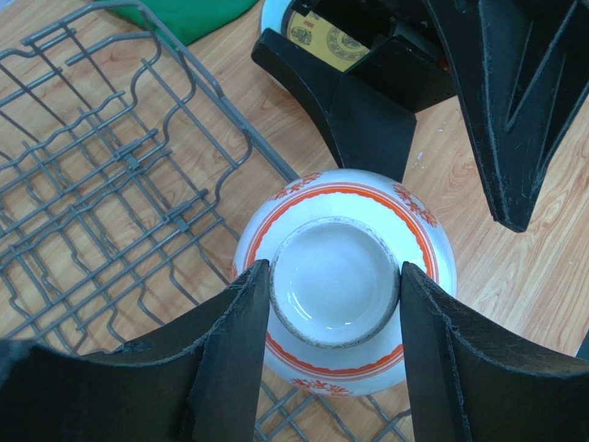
If I drew a straight line from the point at (30, 178) to the point at (367, 363), how long would it be? I need it in centimeters. -> 39.5 centimeters.
Which is closer to where the photo was taken from, the point at (367, 363) or the point at (464, 96)? -> The point at (464, 96).
Say which is nearer to the lens: the point at (238, 41) or the point at (426, 62). -> The point at (426, 62).
I need the actual distance from the point at (426, 62) to the point at (544, 263), not the on-screen one. I need it in centimeters. -> 25.7 centimeters.
What's the depth to the point at (88, 199)? I need it in centimeters. -> 40.2 centimeters.
How long would a straight line from the point at (238, 41) to the point at (88, 199) be? I need it in centimeters. -> 23.4 centimeters.
